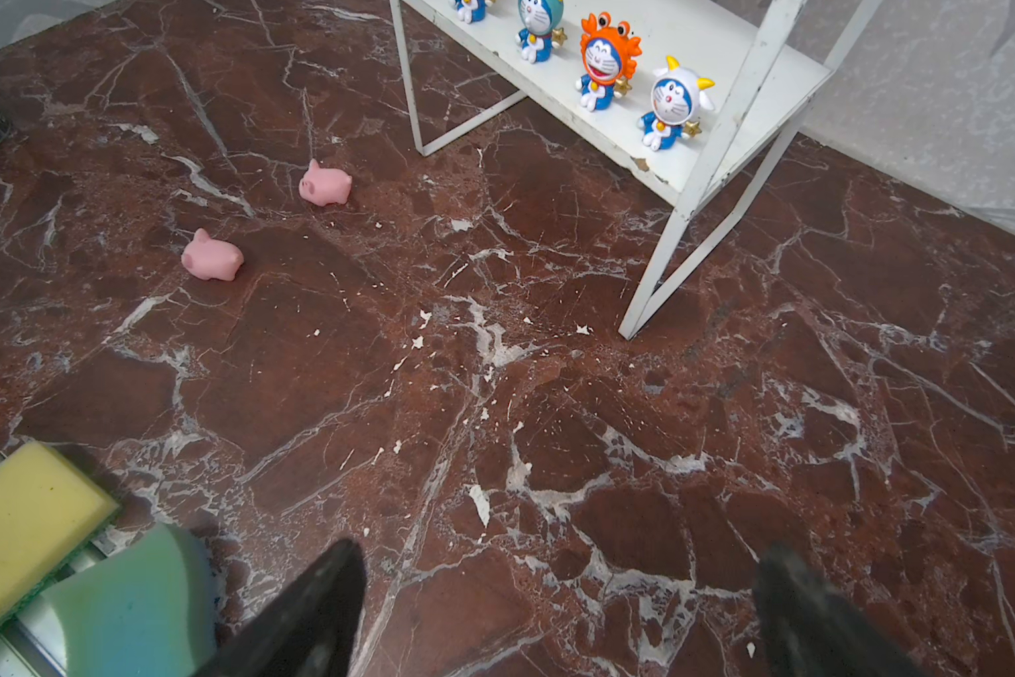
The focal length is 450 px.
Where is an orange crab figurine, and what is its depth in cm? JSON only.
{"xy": [607, 45], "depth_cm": 26.3}
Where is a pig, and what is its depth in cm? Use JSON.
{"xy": [209, 258], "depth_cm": 37.2}
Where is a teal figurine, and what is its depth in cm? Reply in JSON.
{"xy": [541, 6], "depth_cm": 28.4}
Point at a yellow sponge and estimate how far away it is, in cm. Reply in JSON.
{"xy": [24, 518], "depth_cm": 27.2}
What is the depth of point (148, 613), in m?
0.248
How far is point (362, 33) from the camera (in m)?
0.579
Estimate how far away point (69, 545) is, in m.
0.274
